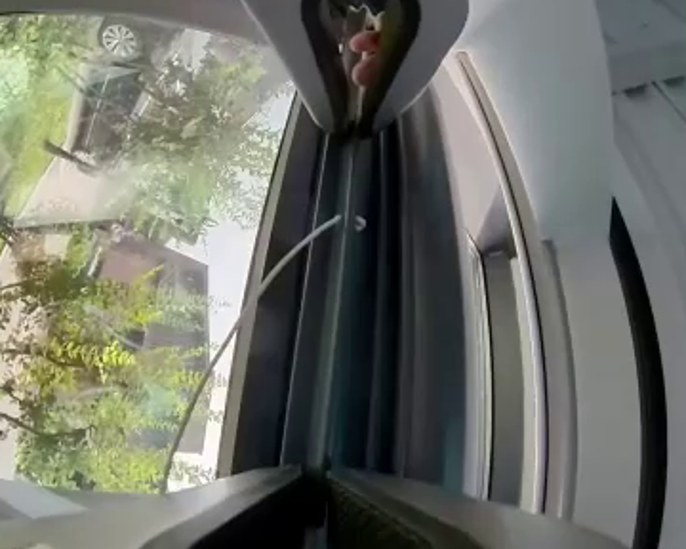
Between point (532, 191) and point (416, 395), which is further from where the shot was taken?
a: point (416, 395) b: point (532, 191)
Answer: b
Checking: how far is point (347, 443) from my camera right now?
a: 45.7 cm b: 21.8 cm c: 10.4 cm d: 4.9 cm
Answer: c
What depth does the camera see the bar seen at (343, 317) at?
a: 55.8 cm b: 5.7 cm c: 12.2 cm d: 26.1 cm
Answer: c
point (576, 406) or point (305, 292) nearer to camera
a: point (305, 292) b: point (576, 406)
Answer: a
